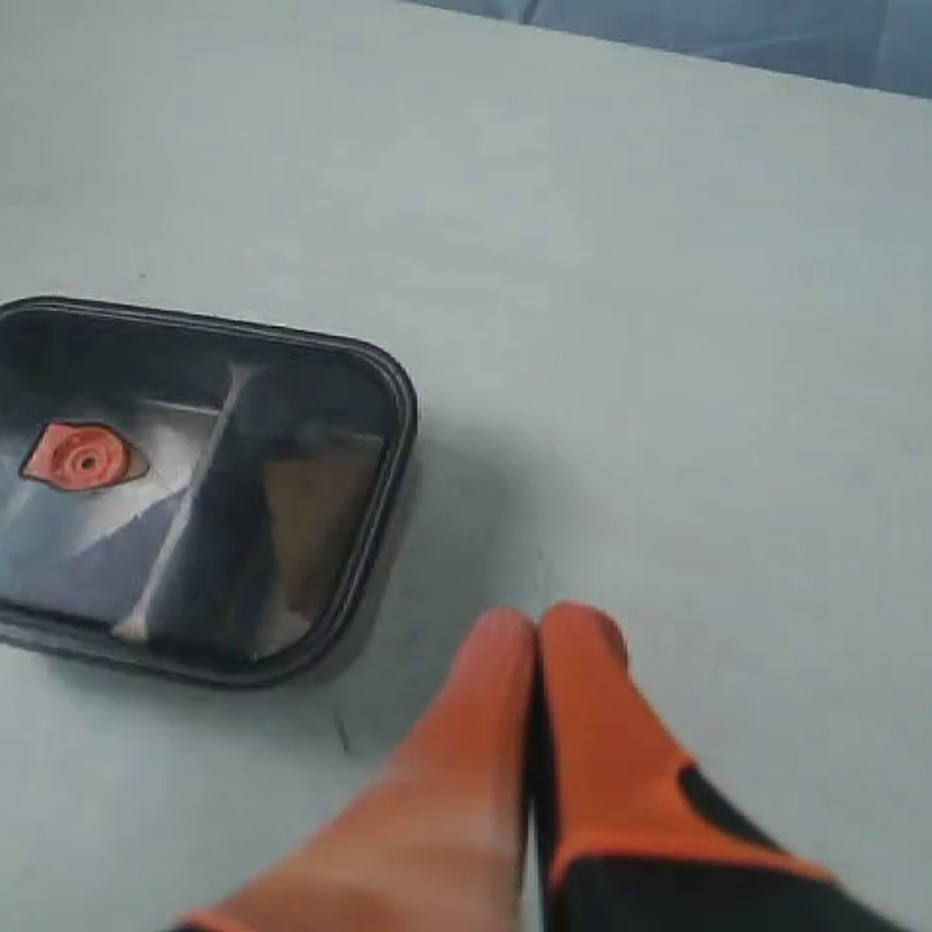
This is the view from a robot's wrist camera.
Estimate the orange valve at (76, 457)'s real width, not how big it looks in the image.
2.7 cm
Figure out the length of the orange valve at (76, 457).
4.0 cm
